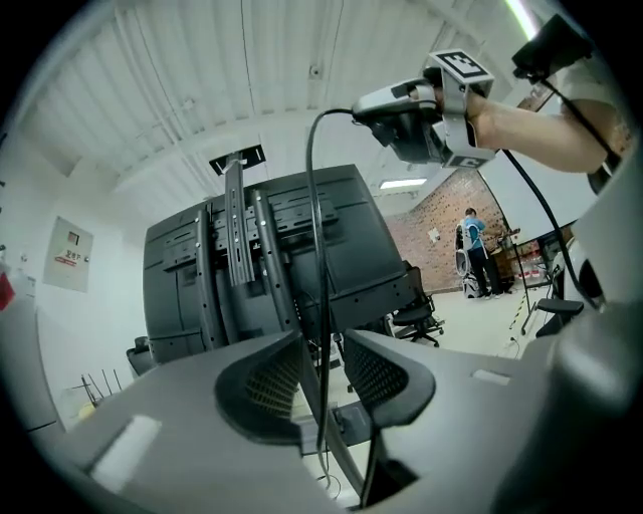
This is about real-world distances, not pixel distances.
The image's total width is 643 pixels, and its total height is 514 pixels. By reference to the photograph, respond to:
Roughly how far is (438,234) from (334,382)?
12.653 feet

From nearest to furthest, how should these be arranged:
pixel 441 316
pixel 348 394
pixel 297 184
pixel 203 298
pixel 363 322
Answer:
1. pixel 203 298
2. pixel 363 322
3. pixel 297 184
4. pixel 348 394
5. pixel 441 316

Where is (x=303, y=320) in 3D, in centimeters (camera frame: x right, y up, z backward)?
(-5.4, -20.5, -46.2)

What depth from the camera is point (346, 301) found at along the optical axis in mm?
469

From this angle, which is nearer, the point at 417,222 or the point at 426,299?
the point at 426,299

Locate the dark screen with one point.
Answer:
(301, 237)

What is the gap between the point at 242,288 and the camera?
458mm

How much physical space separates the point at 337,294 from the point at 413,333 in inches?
79.62

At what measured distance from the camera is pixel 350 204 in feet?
1.97

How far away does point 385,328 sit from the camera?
1272mm

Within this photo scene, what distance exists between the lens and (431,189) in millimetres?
3012

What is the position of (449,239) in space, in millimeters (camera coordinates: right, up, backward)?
(3030, 415, -2929)

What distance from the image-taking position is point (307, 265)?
520 millimetres

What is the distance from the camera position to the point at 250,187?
63.1cm

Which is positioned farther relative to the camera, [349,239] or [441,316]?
[441,316]

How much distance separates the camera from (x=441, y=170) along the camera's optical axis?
8.466ft

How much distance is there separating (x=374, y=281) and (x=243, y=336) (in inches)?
18.55

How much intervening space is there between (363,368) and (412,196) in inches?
184.39
